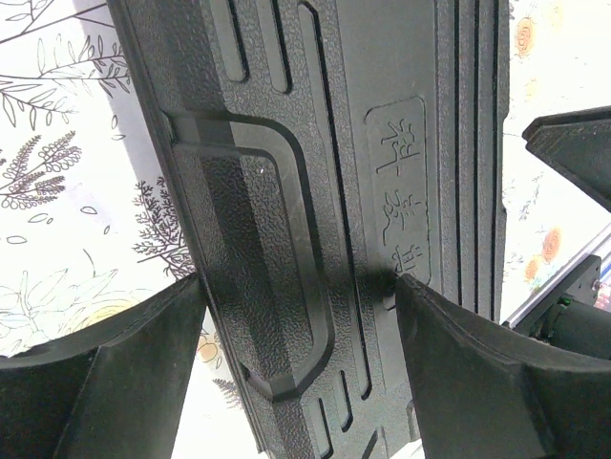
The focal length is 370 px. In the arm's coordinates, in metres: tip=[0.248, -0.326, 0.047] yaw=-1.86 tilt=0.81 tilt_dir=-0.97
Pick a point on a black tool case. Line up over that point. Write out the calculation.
Black tool case: pixel (326, 131)
Spot straight below the gripper: (298, 281)
Offset right in the image ≈ -0.006 m (measured parallel to the ground, though from here the point appears right of the landing spot)
Offset up in the image ≈ 0.059 m
Image right, in the arm's axes = (cos(yaw), sin(yaw)) = (cos(-1.86), sin(-1.86)) = (-0.285, -0.958)
Image up, in the arm's axes = (-sin(yaw), cos(yaw)) = (0.958, -0.285)
Move = offset right × image right + offset up × image up = -0.006 × (-0.285, -0.958) + 0.059 × (0.958, -0.285) = (0.058, -0.011) m
Goal = tip + move = (0.248, -0.326) + (0.058, -0.011) = (0.306, -0.337) m
Length of the move = √(0.058² + (-0.011)²) = 0.059 m
Lined up before moving (within 0.02 m)? 0.059 ≥ 0.02, so no
